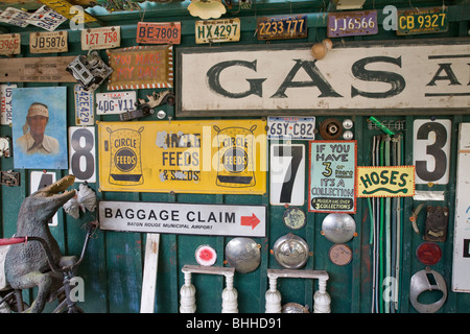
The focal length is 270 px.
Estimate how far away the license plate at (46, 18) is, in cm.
262.7
